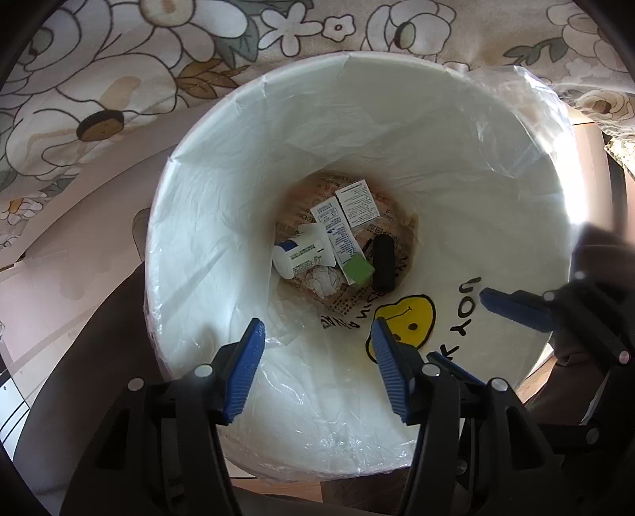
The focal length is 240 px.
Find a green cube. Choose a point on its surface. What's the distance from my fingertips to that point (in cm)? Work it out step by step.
Where the fingertips would meet: at (319, 326), depth ≈ 13.1 cm
Green cube: at (359, 270), depth ≈ 32.8 cm
Forward = object depth - fingertip depth = 32.8 - 13.1 = 19.7 cm
Right of the fingertips ≈ 5.4 cm
Down from the fingertips ≈ -2.5 cm
Total distance = √(forward² + right² + down²) = √(19.7² + 5.4² + (-2.5)²) = 20.6 cm
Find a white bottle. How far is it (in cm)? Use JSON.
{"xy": [298, 256], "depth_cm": 30.9}
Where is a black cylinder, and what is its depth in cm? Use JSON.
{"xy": [384, 262], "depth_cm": 34.7}
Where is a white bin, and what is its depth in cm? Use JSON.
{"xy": [222, 191], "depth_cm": 12.1}
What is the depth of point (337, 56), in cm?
6.6
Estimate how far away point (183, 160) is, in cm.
7.5
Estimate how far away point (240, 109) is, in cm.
7.5
